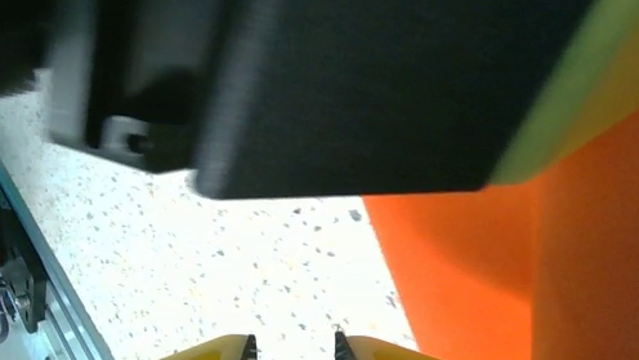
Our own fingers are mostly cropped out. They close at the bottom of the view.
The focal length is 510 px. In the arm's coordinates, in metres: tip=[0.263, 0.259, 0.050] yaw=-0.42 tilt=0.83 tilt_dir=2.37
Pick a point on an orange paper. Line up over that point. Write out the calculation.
Orange paper: pixel (597, 284)
Spot straight below the gripper: (429, 285)
Offset right in the image ≈ 0.036 m
Offset up in the image ≈ 0.012 m
Image right, in the arm's axes = (cos(yaw), sin(yaw)) = (cos(-0.42), sin(-0.42)) = (0.913, -0.408)
Image up, in the arm's axes = (-sin(yaw), cos(yaw)) = (0.408, 0.913)
Move = offset right × image right + offset up × image up = 0.036 × (0.913, -0.408) + 0.012 × (0.408, 0.913) = (0.038, -0.004) m
Target = tip + move = (0.263, 0.259) + (0.038, -0.004) = (0.301, 0.255) m
Distance to move = √(0.038² + (-0.004)²) = 0.038 m
Already lined up (within 0.02 m)? 0.038 ≥ 0.02, so no
